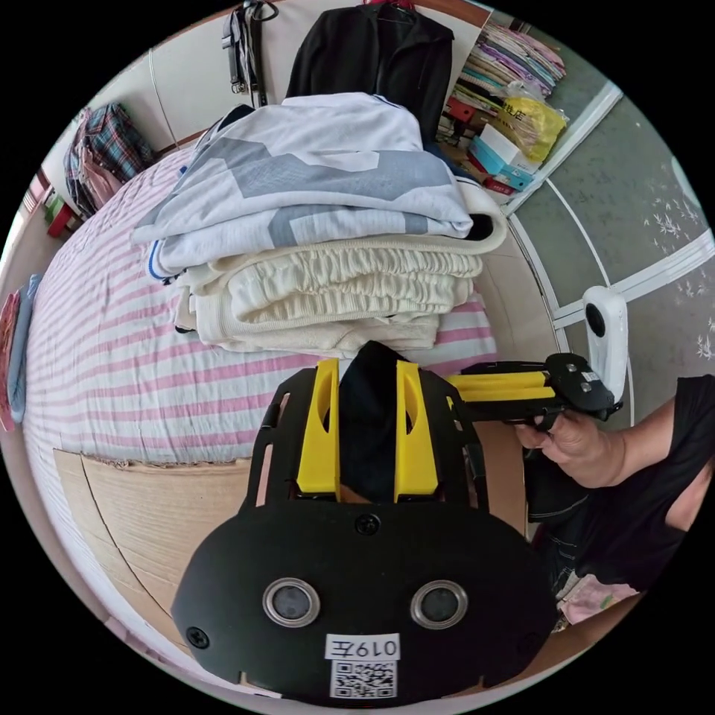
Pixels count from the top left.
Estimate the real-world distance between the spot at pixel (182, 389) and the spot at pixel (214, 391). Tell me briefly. The spot at pixel (182, 389) and the spot at pixel (214, 391) sit about 2.4in from each other.
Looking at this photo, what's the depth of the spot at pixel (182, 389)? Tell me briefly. From the lens, the spot at pixel (182, 389) is about 9.2in away.
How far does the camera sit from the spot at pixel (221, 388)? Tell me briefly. The depth of the spot at pixel (221, 388) is 9.6in.
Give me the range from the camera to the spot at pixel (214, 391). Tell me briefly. Measured from the camera, the spot at pixel (214, 391) is 9.5in away.
